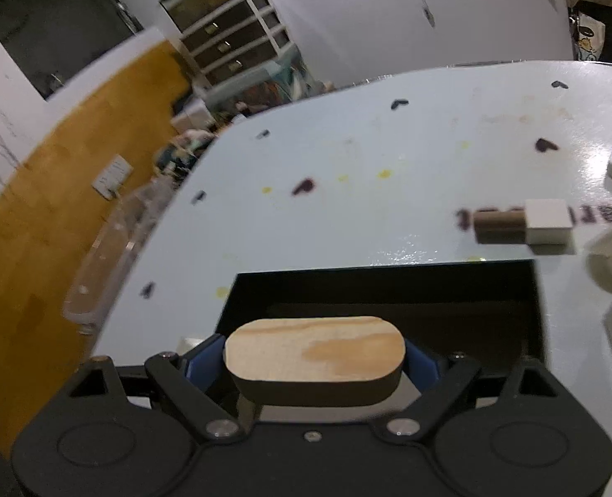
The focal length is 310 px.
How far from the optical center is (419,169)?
309 millimetres

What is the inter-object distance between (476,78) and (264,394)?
0.50 meters

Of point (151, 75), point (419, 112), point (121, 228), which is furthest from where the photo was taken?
point (151, 75)

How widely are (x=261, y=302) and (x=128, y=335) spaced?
26.4 cm

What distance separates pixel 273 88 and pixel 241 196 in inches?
29.15

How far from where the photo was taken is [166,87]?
1177 millimetres

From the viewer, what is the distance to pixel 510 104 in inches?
12.03

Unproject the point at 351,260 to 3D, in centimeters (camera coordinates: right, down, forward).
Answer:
(4.1, 1.1, 27.6)

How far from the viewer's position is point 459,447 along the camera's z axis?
0.04 m

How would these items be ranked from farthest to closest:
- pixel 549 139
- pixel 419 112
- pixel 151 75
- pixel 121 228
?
pixel 151 75 > pixel 121 228 > pixel 419 112 > pixel 549 139

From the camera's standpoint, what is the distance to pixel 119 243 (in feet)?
2.51

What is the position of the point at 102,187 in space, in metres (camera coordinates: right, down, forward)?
(-0.748, -0.231, 0.947)

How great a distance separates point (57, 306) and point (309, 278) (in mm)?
1020

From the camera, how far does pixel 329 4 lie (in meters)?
0.92

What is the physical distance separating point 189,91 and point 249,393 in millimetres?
1480

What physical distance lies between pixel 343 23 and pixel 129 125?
3.083 feet

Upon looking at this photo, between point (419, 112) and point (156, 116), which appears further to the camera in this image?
point (156, 116)

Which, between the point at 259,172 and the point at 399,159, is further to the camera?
the point at 259,172

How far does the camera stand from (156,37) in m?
1.09

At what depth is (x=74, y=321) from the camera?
53.9 cm

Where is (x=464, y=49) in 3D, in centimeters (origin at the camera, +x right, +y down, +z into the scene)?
(59.4, -77.4, 88.7)

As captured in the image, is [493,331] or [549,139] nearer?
[493,331]

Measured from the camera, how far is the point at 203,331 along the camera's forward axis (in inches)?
12.09
